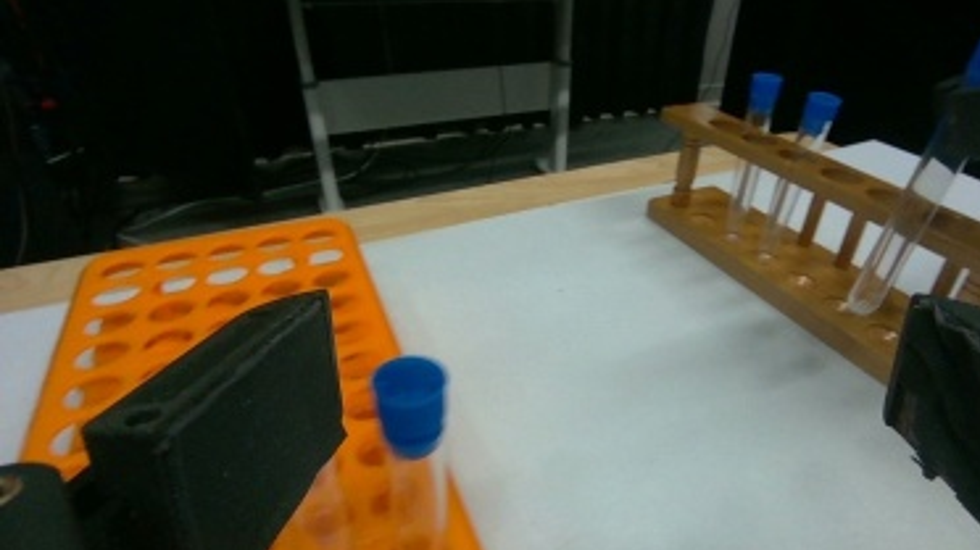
If a robot sorting these two by position mixed up its rule and ordered them left-to-right instead of right-to-left, which comes first, the blue cap at (x=409, y=377) or the blue-capped test tube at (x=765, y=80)?
the blue cap

Printing this photo line by line beginning at the top, would the blue cap at (x=409, y=377) start printing earlier than the blue-capped test tube?
no

Tap the blue cap at (x=409, y=377) on its side farthest from the blue-capped test tube. Does it scoot left or right as the camera sees it?
right

Swinging the camera right or left: which one points it more at the wooden rack at (x=802, y=280)?
right

Suppose the image is rotated 180 degrees. Which of the blue cap at (x=409, y=377) or the blue-capped test tube would end up nearer the top edge?
the blue cap

A robot reported the blue-capped test tube as the less distant object compared with the blue cap at (x=409, y=377). Was that report accurate?
no

